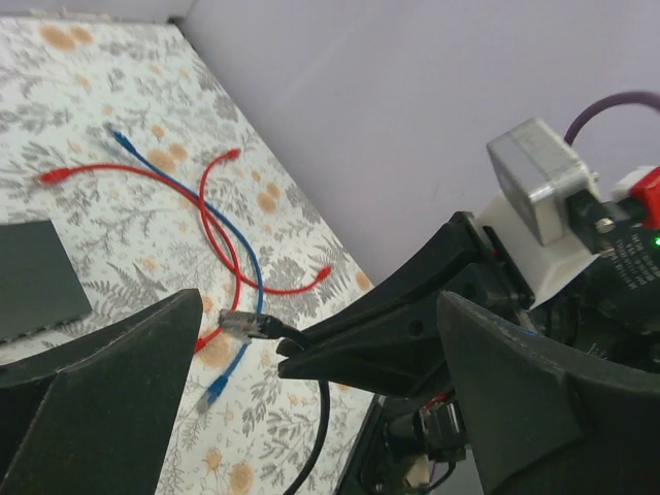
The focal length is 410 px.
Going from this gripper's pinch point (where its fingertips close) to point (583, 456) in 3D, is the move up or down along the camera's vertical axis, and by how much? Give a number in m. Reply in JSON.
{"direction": "down", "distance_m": 0.017}

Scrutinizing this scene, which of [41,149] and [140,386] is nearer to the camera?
[140,386]

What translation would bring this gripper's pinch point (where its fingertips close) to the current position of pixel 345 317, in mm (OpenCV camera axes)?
(15, 18, 74)

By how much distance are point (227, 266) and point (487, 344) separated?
473mm

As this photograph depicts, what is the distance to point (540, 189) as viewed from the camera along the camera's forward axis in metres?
0.15

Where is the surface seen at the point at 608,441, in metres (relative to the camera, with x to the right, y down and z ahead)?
(0.044, 0.029, 0.061)

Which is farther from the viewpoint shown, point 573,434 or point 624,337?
point 624,337

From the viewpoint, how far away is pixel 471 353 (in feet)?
0.38

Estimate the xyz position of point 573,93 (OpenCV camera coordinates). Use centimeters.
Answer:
(36.0, -22.6, 57.1)

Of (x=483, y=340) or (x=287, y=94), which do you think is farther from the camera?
(x=287, y=94)

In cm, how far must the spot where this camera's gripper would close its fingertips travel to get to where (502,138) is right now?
10.5

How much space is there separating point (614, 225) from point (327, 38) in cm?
64.1

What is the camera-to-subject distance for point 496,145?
17.1cm

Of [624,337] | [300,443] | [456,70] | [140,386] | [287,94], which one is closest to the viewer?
[140,386]

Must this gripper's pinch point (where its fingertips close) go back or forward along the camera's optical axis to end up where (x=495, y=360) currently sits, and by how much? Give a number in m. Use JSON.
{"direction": "back", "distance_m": 0.049}

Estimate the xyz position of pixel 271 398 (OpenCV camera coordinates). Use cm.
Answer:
(-6.2, 18.2, 49.9)

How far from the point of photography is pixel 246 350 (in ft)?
1.67

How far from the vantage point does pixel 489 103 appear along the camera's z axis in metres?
0.62

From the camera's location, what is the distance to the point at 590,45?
542mm

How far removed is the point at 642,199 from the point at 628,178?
0.036 ft

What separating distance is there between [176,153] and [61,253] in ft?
0.83

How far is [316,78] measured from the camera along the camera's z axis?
71.3 cm

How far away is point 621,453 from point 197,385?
434 millimetres

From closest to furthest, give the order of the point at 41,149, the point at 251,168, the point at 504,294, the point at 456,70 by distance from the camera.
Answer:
the point at 504,294, the point at 41,149, the point at 456,70, the point at 251,168

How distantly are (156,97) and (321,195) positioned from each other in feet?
1.11

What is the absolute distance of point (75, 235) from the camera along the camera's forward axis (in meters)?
0.42

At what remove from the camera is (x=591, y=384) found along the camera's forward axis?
0.07 meters
